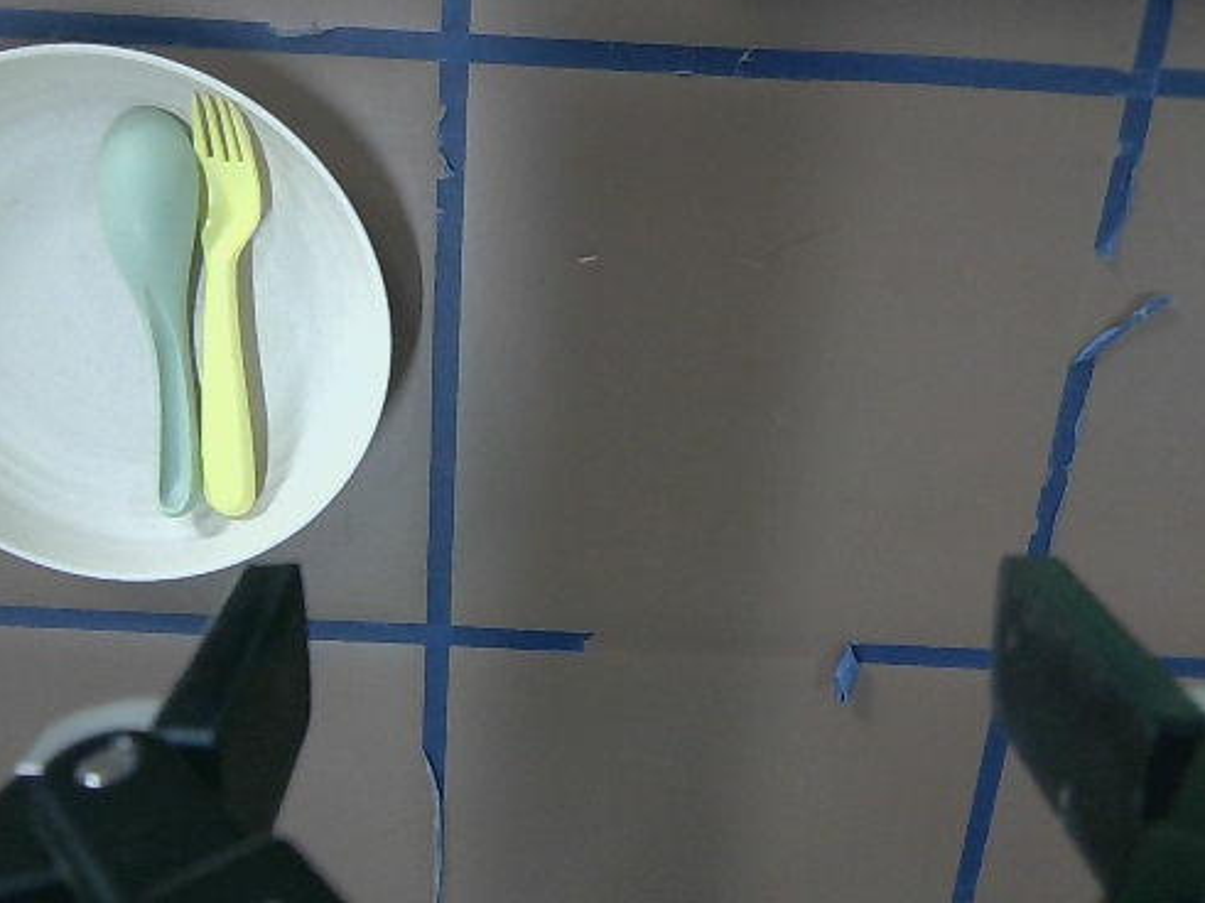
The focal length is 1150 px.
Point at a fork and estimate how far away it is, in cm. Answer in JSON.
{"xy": [227, 153], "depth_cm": 40.1}
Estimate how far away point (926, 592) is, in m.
0.466
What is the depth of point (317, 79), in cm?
40.3
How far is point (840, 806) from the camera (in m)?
0.501
